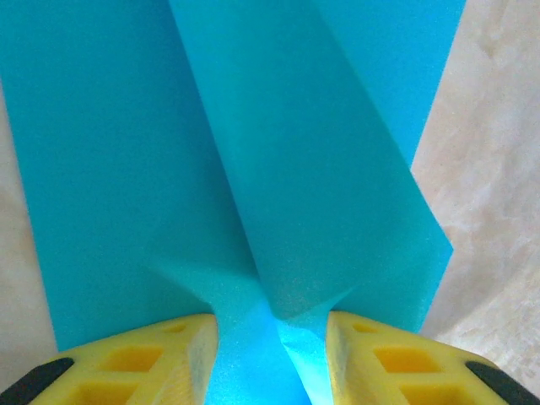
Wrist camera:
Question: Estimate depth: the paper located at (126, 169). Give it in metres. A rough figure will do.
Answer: 0.07 metres

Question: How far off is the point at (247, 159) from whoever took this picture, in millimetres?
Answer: 75 millimetres

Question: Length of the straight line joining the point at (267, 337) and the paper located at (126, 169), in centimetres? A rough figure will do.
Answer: 7 centimetres

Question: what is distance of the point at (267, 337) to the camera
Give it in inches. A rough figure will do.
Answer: 4 inches

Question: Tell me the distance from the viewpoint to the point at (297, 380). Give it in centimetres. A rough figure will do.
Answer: 12 centimetres

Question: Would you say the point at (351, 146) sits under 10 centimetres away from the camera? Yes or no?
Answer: yes

